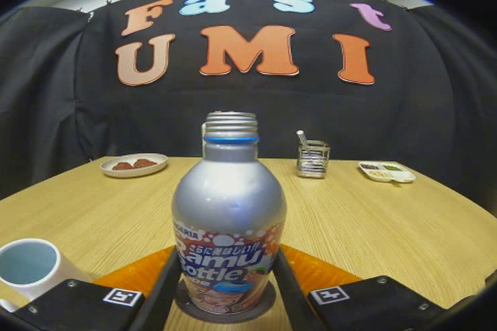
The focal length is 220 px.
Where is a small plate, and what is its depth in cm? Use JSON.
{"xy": [123, 173], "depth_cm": 58.9}
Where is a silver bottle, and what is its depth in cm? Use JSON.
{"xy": [228, 197], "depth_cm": 10.2}
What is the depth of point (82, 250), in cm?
24.6
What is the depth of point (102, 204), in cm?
41.3
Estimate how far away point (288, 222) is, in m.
0.330
